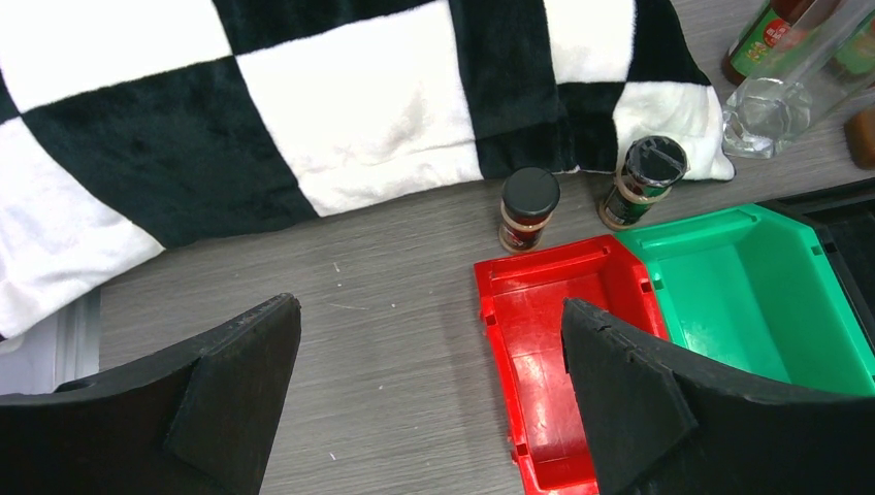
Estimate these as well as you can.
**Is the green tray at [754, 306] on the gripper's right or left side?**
I'd say right.

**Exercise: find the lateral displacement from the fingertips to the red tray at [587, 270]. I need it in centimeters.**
Best guess: 13.1 centimeters to the right.

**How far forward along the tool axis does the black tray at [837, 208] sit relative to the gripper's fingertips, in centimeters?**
17.3 centimeters more.

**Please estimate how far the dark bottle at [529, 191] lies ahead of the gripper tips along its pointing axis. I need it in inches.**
Roughly 6.0 inches ahead of the tips.

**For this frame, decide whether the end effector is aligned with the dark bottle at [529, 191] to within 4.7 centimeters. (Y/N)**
N

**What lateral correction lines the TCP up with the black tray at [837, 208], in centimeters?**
I'd say 32.7 centimeters to the right.

